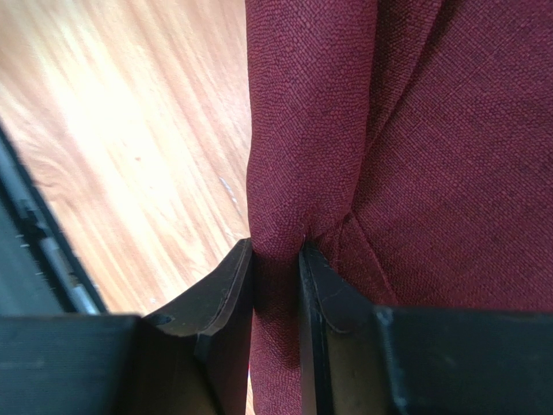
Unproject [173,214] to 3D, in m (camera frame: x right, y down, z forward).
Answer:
(-0.051, 0.003, 0.184)

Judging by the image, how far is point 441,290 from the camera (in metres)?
0.140

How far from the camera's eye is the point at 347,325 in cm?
6.6

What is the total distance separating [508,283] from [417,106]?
0.228 ft

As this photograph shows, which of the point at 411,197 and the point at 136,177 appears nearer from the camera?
the point at 411,197

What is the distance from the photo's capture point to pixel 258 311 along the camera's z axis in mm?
130

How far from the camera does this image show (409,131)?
12.7 cm

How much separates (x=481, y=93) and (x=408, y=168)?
0.032 meters

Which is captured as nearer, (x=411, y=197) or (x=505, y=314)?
(x=505, y=314)

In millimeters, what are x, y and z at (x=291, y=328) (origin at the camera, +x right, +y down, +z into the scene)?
(5, 43, 131)

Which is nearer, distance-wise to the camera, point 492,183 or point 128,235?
point 492,183

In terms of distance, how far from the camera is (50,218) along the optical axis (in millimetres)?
231

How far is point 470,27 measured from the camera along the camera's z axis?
0.112 meters

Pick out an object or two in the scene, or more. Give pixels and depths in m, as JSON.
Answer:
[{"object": "napkin", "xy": [499, 129], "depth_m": 0.118}]

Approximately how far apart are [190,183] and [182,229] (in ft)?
0.082

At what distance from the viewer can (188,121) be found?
167 mm

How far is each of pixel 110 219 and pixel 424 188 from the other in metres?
0.162

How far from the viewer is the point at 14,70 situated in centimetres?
20.4
